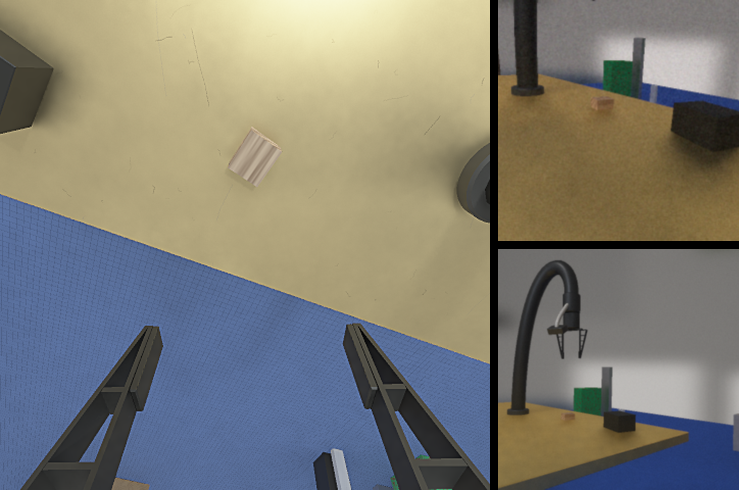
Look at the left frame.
- Check whether the distance from the camera to the point at (166, 316) is below 9.9 ft. Yes or no?
= yes
- Check whether the distance from the camera to the block at (254, 157) is below 0.39 ft. Yes or no?
= no
- Check whether the distance from the camera to the point at (271, 305) is below 2.1 ft. Yes or no?
= no
- Check whether the distance from the camera to the point at (91, 186) is below 2 ft. Yes or no?
= yes
- Check whether the distance from the camera to the point at (43, 300) is below 1.8 ft. Yes or no?
= no
- Check whether the distance from the camera to the point at (197, 183) is below 0.45 ft. Yes or no?
= no
- Distance of the point at (9, 365) from the lens? I need it in feet. Leave out the unit.
= 5.3
- The point at (202, 484) closer than 16 ft to the lens? Yes or no?
= yes
